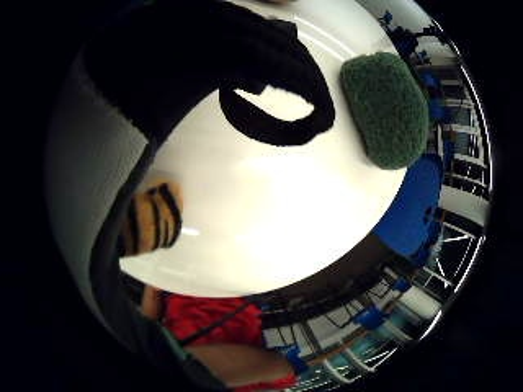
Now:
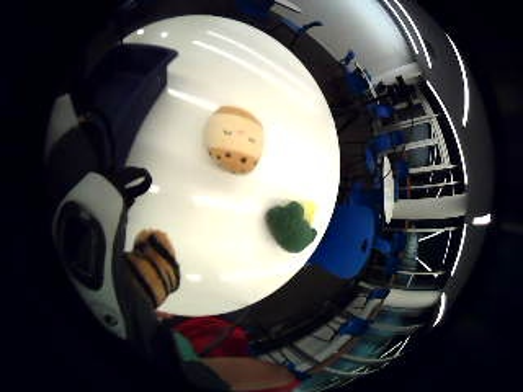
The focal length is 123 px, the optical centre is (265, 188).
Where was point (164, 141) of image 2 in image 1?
out of view
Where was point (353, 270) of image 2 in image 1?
[412, 245]
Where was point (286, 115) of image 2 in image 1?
out of view
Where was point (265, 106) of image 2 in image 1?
out of view
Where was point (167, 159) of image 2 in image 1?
out of view
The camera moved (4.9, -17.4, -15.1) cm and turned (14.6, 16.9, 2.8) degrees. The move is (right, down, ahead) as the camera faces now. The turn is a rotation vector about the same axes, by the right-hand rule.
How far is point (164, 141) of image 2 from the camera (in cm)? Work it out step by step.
In image 1: out of view, so can't triangulate
Depth ≈ 18.3 cm
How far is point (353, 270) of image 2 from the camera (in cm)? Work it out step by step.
In image 1: (412, 245)
Lens distortion: too large to triangulate
Depth ≈ 53.0 cm
